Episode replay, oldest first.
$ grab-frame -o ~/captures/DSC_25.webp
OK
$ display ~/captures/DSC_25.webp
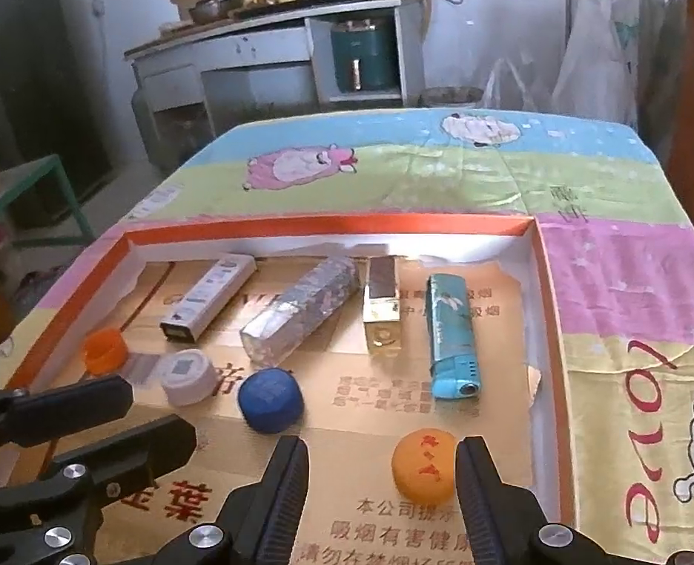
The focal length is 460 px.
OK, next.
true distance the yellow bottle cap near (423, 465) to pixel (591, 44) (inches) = 52.5
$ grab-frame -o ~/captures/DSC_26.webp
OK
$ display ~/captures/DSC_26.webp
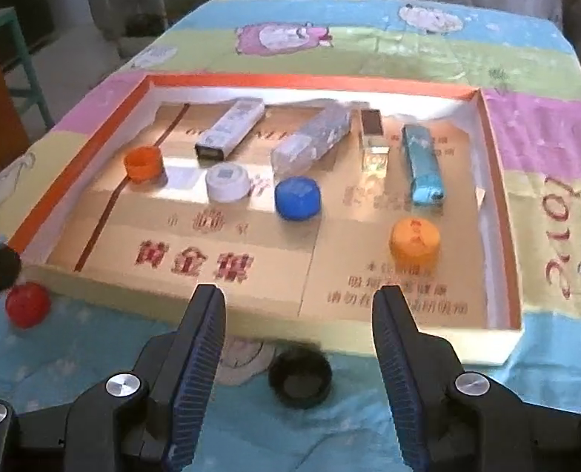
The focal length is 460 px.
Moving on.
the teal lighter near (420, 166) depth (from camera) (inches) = 11.7
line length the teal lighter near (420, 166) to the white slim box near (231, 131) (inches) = 5.7
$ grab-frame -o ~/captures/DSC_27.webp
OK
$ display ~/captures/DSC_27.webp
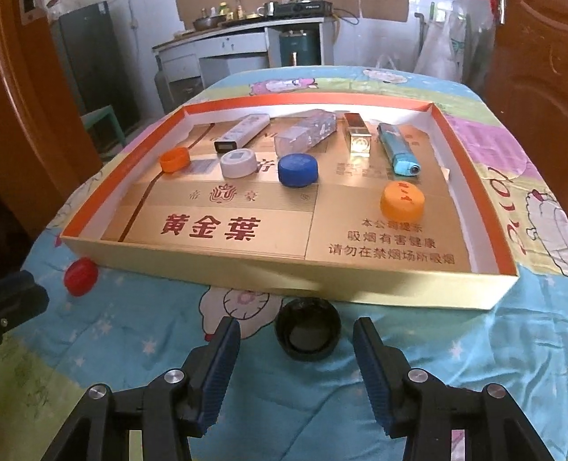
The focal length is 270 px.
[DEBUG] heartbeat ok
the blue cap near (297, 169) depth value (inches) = 7.5
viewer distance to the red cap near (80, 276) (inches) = 6.3
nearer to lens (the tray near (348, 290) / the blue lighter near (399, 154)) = tray
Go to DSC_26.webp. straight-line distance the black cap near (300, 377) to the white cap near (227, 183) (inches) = 5.4
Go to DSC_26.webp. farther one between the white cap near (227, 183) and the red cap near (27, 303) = white cap
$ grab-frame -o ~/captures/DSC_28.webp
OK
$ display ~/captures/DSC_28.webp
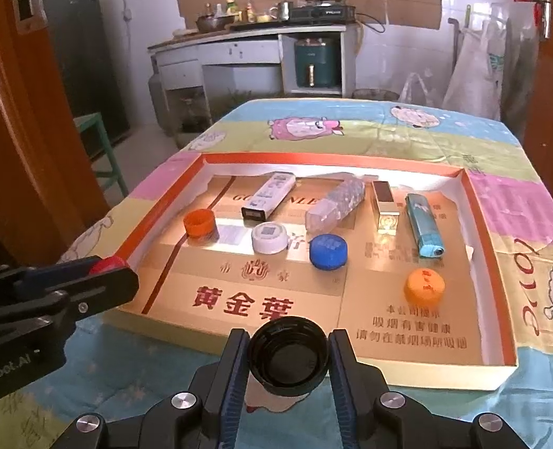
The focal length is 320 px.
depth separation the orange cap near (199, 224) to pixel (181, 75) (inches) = 59.5
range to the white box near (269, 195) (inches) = 12.4
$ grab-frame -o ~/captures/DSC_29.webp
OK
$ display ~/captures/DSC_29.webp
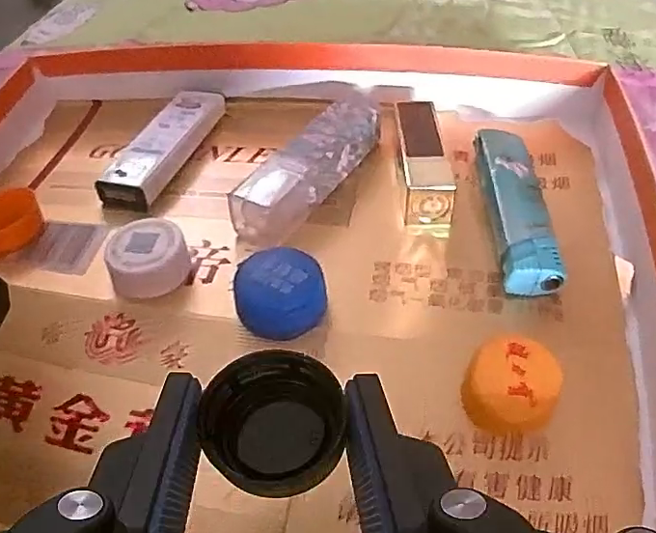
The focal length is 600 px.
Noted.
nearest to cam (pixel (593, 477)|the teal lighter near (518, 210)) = pixel (593, 477)
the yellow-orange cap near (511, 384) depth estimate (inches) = 6.4
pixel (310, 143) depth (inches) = 8.9
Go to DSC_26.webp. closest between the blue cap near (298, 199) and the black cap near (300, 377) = black cap
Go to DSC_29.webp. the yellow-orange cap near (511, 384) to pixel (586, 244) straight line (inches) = 3.0
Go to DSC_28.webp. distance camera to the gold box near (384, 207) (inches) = 10.7
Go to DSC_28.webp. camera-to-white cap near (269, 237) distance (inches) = 10.2
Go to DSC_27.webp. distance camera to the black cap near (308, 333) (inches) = 4.7
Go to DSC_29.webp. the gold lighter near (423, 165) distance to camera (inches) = 8.5
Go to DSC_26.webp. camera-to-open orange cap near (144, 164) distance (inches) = 12.7
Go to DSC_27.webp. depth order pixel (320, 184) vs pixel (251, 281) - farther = pixel (320, 184)
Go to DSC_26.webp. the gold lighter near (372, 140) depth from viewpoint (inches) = 12.3
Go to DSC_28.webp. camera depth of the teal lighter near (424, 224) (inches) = 10.1
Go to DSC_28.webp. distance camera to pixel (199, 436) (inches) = 2.5
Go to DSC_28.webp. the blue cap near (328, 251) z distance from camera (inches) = 9.4
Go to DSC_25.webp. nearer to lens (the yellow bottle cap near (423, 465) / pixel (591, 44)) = yellow bottle cap near (423, 465)
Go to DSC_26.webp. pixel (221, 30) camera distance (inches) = 21.5
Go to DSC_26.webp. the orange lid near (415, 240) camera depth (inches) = 10.1
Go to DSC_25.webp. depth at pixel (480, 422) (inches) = 7.3
